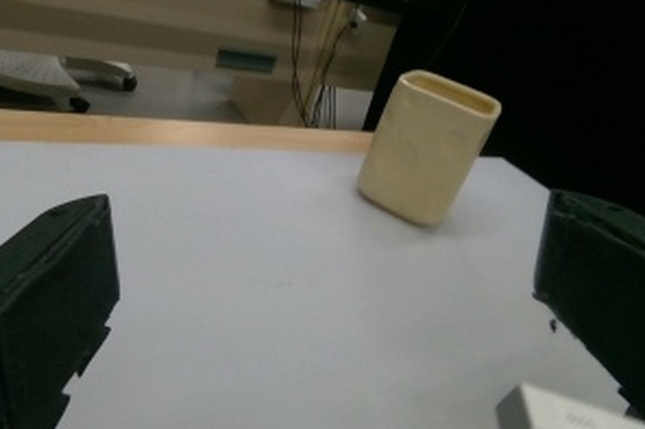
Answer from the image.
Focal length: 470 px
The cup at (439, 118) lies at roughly 362 mm from the camera.
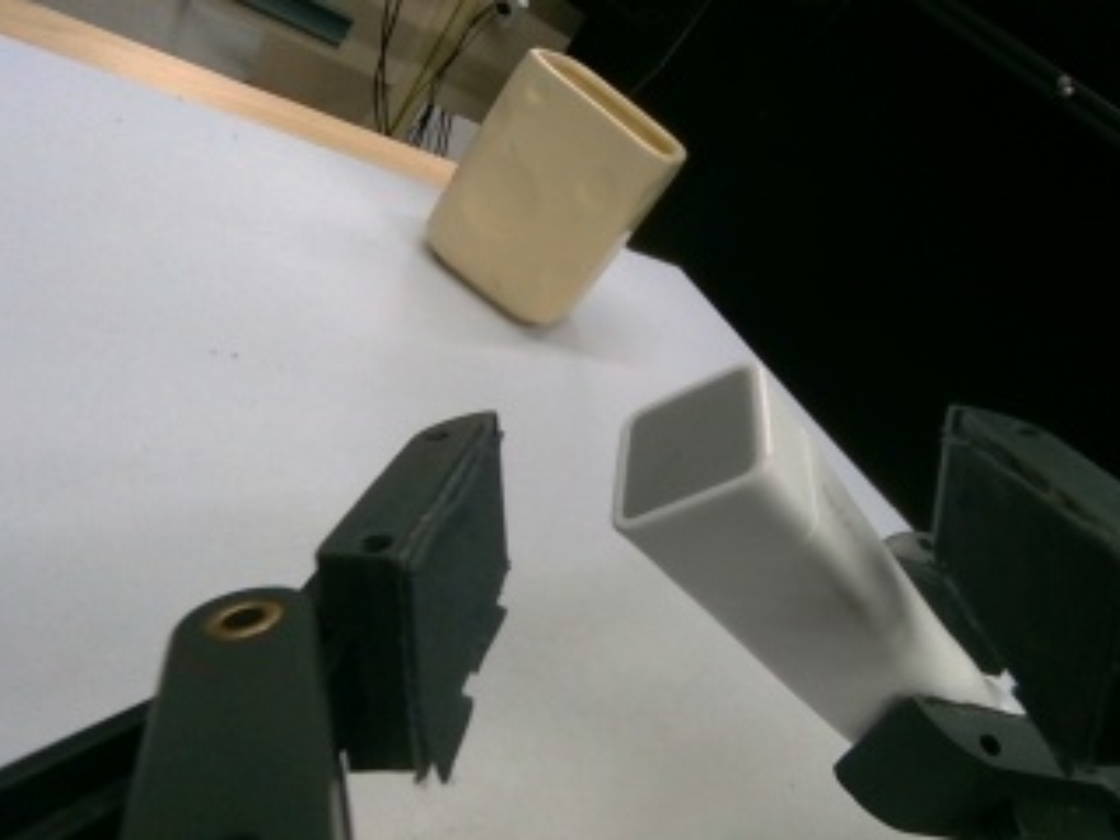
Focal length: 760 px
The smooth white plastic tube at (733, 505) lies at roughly 82 mm from the camera.
